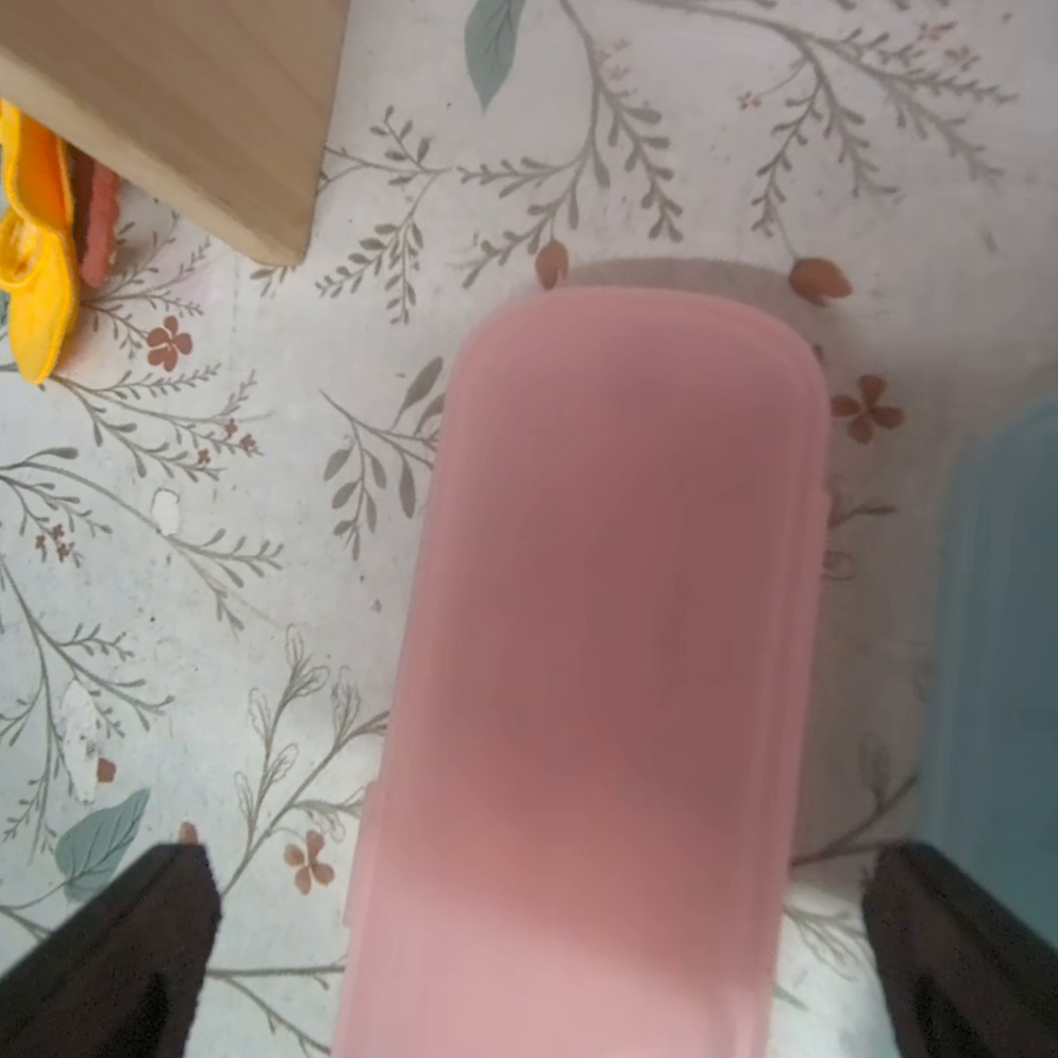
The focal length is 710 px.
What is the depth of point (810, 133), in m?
0.149
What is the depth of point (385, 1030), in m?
0.148
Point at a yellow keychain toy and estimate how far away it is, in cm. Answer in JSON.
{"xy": [29, 263], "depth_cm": 20.0}
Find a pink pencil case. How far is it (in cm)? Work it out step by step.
Pixel: (582, 803)
Endpoints: (396, 700), (800, 748)
Size in pixels = sqrt((800 - 396)^2 + (748 - 700)^2) = 407 px
Physical size: about 8.4 cm
Depth = focal length * physical size / size in pixels = 710 * 8.4 / 407 = 14.7 cm
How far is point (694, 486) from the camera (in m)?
0.146
